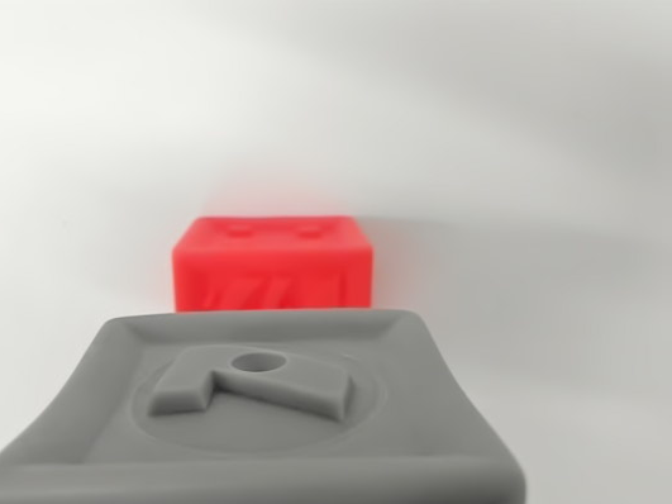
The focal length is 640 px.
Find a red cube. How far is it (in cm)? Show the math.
Location: (234, 262)
Edge pixels: (174, 264), (371, 260)
Apparent size = sqrt((371 - 174)^2 + (264 - 260)^2) = 197 px
Actual size ≈ 5.3 cm
Distance = focal length * actual size / apparent size = 640 * 5.3 / 197 = 17.2 cm
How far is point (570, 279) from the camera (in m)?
0.225
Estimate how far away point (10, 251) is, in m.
0.226
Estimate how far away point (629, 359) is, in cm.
23.3
